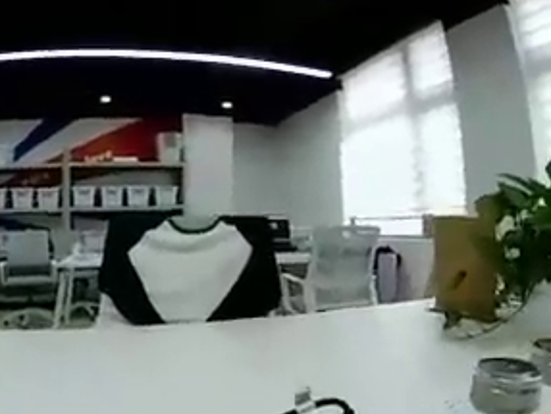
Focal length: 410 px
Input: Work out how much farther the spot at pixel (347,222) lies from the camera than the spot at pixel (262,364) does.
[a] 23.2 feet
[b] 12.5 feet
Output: [b] 12.5 feet
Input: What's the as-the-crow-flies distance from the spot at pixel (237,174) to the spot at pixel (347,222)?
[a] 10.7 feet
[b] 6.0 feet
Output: [b] 6.0 feet
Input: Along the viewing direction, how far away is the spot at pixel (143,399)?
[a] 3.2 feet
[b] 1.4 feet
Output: [b] 1.4 feet
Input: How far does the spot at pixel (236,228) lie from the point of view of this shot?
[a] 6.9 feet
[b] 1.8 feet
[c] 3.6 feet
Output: [c] 3.6 feet
